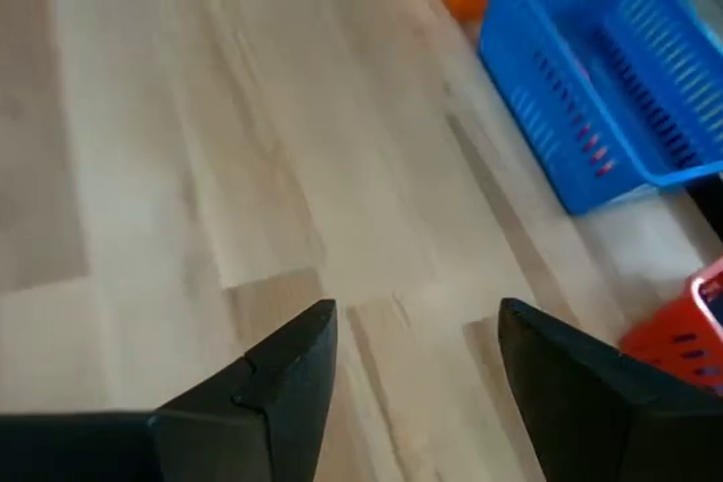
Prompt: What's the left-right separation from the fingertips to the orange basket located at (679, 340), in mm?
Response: 107 mm to the right

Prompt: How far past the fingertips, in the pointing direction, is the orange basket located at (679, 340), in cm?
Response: 5.0 cm

